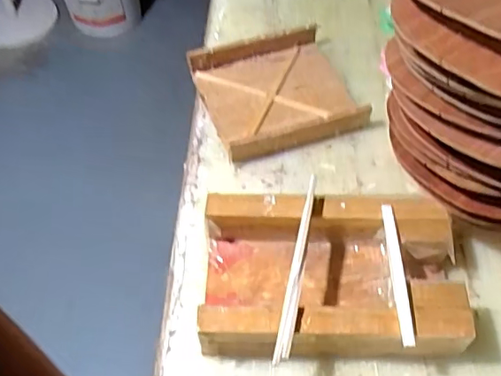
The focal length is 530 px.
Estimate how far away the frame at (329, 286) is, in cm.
57.0
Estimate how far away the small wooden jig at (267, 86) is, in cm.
75.3
